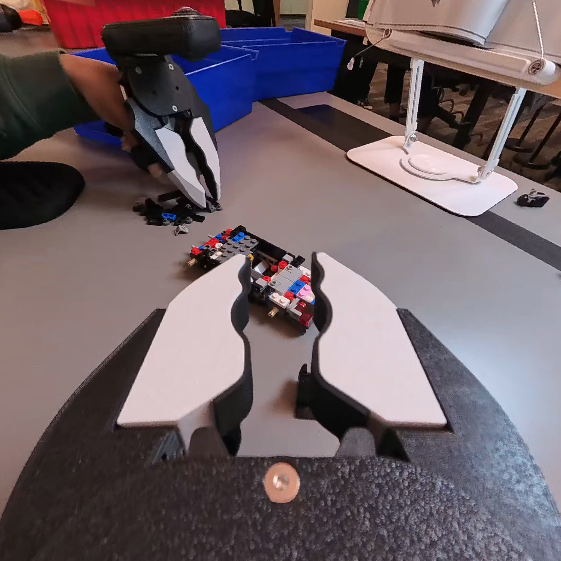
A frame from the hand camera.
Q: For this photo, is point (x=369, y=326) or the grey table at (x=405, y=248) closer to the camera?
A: Closer: point (x=369, y=326)
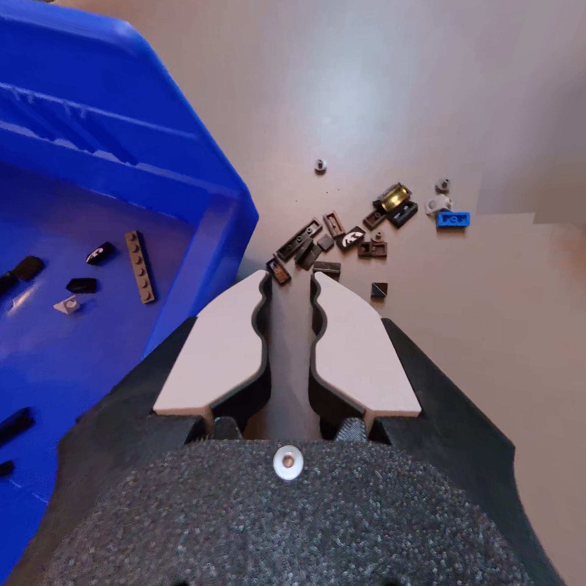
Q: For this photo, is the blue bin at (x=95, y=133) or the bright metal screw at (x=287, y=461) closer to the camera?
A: Closer: the bright metal screw
